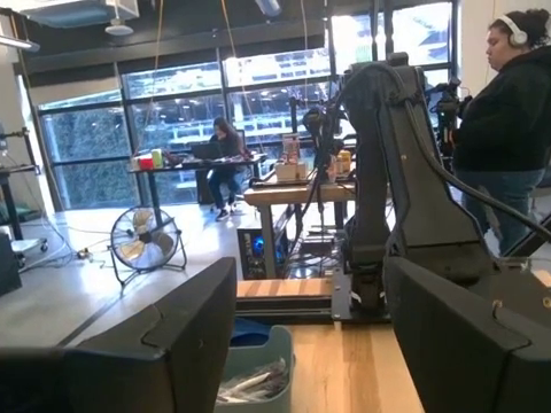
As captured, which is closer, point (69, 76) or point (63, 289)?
point (63, 289)

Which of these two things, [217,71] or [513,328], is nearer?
[513,328]

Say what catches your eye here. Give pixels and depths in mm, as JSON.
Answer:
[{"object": "person", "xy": [505, 109], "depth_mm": 1532}]

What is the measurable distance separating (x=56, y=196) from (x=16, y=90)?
4.562 ft

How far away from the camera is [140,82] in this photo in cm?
444.8

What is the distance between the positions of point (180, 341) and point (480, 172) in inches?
73.51

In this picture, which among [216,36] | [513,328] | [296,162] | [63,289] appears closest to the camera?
[513,328]

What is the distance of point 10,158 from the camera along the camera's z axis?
3966 millimetres

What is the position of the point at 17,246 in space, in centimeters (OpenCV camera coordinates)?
(-261.9, 40.3, 380.1)

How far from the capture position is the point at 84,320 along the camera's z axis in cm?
261.4

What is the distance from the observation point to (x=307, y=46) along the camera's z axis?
3.97 m

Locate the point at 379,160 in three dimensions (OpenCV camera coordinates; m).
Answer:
(0.134, -0.060, 0.478)

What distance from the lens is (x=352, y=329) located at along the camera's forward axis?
59.6 centimetres

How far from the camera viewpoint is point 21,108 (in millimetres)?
4706

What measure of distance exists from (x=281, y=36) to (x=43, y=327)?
3464 millimetres

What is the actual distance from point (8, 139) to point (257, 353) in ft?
14.81

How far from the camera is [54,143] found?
4843 mm

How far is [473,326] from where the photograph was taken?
0.07m
